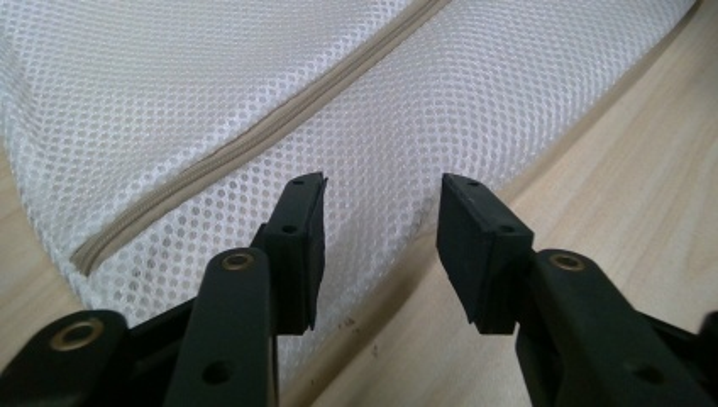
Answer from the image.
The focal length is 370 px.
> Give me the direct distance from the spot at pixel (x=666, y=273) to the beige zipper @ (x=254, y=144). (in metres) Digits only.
0.149
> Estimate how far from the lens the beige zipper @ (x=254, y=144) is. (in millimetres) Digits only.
132
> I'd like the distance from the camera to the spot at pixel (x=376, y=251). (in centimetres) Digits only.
11.9
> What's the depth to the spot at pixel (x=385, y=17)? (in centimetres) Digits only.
16.7
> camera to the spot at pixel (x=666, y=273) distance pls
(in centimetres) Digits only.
12.3
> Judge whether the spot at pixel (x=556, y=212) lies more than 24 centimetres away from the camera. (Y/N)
N
